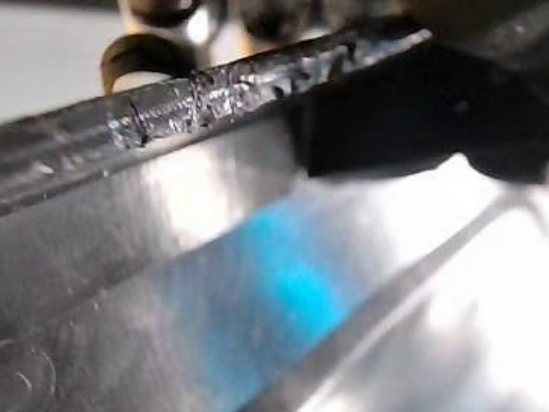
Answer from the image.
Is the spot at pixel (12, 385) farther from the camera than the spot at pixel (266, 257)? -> No.
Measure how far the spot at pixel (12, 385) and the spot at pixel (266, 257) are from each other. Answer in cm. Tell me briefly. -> Just about 4.3 cm.
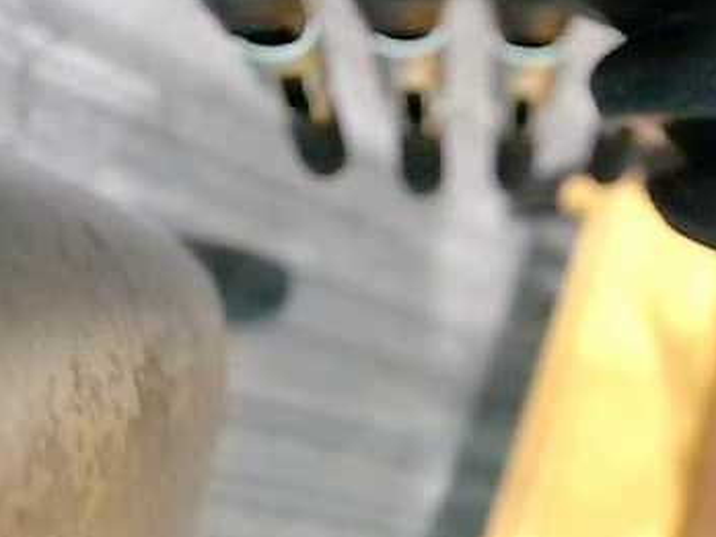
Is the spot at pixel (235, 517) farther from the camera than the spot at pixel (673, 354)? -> Yes.
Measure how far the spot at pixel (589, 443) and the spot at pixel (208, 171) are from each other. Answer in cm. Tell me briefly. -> Just about 38.7 cm.
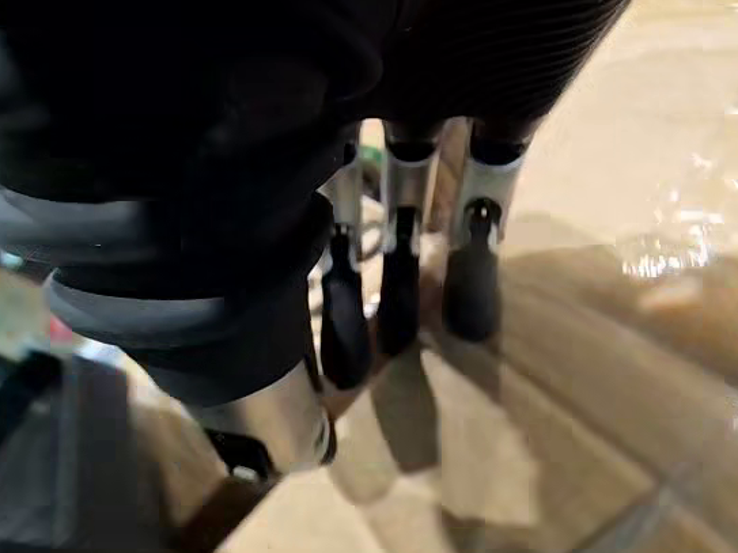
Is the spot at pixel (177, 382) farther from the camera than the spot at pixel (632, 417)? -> No.
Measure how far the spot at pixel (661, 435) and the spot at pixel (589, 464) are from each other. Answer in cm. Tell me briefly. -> Just about 2.3 cm.
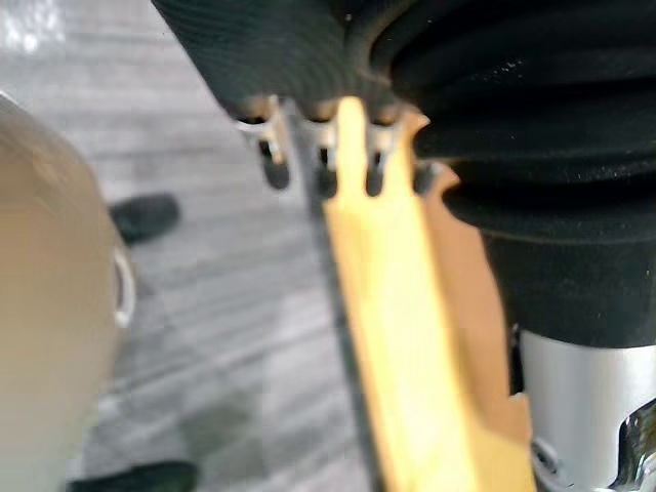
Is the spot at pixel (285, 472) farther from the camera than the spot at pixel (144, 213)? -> Yes.
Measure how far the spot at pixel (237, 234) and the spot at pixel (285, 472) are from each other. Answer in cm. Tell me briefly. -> Just about 45.8 cm.
